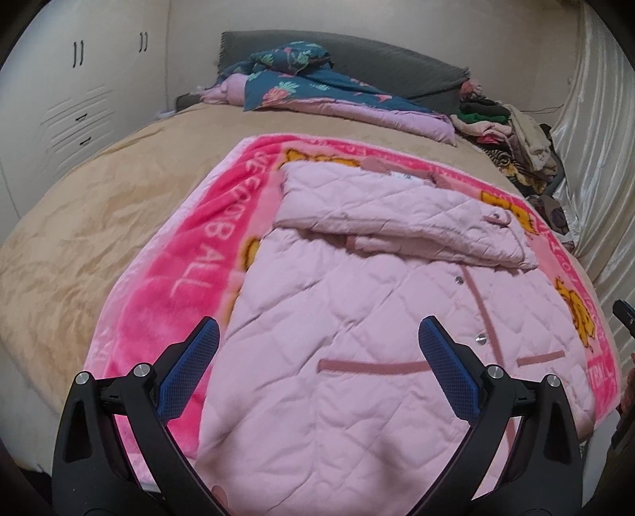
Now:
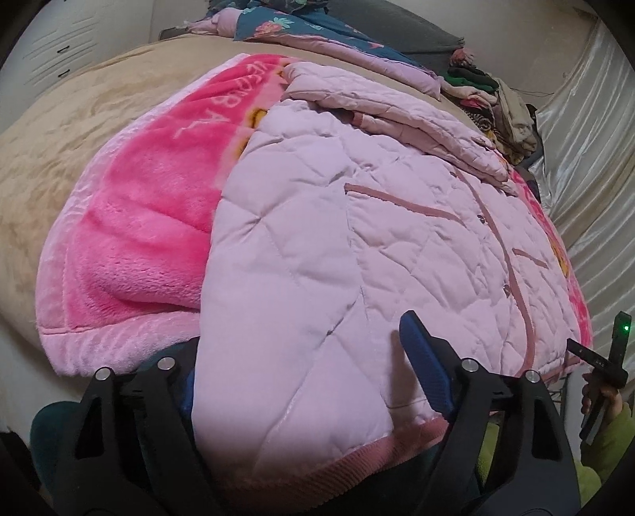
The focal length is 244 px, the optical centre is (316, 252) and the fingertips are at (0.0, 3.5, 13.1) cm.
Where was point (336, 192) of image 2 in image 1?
[306, 378]
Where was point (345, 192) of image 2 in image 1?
[318, 372]
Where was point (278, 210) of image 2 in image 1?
[243, 424]
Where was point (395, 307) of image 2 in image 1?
[343, 481]
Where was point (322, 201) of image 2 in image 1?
[284, 405]
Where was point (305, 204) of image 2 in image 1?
[266, 415]
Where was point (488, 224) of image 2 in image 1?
[490, 341]
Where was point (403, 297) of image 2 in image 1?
[354, 471]
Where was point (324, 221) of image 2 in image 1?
[286, 421]
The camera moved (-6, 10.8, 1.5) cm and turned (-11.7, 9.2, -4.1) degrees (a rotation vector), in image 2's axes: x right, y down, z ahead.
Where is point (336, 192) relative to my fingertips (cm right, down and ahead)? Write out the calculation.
Match in image 1: (306, 378)
Lens distortion: too large to triangulate
Depth by eye: about 17.7 cm
Right of the camera = (x - centre x) * depth / focal length = (336 - 316) * 17.7 / 244 = 1.5 cm
Down from the camera = (y - centre y) * depth / focal length = (192 - 252) * 17.7 / 244 = -4.4 cm
Offset = (right, down, depth) - fingertips = (1.5, -4.4, 17.7) - (0.0, 3.5, 13.1) = (1.5, -7.9, 4.6) cm
Would the fingertips close on that exact spot? no
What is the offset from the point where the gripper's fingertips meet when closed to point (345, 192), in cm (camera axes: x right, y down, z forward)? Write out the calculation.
Match in image 1: (318, 372)
Lens distortion: too large to triangulate
Depth by eye: about 18.5 cm
Right of the camera = (x - centre x) * depth / focal length = (345 - 316) * 18.5 / 244 = 2.2 cm
Down from the camera = (y - centre y) * depth / focal length = (192 - 252) * 18.5 / 244 = -4.5 cm
Offset = (right, down, depth) - fingertips = (2.2, -4.5, 18.5) - (0.0, 3.5, 13.1) = (2.2, -8.0, 5.4) cm
Would the fingertips close on that exact spot? no
